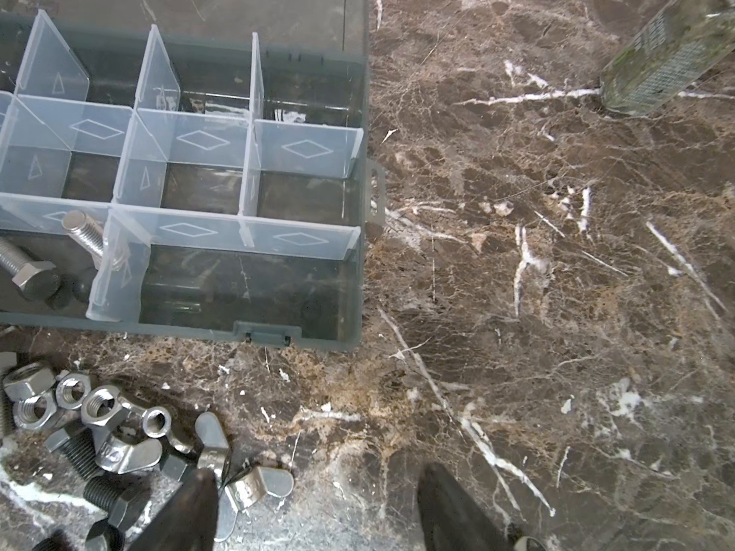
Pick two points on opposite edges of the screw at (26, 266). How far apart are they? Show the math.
Actual size ≈ 5.0 cm
Endpoints: (1, 237), (52, 295)
Size in pixels = √((52 - 1)² + (295 - 237)²) = 77 px
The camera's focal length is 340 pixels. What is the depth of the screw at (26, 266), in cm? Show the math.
Depth = focal length × actual size / size in pixels = 340 × 5.0 / 77 = 22.1 cm
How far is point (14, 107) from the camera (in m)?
0.208
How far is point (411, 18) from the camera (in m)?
0.317
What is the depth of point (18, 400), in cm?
20.4
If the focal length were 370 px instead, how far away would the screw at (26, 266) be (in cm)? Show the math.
Depth = focal length × actual size / size in pixels = 370 × 5.0 / 77 = 24.0 cm
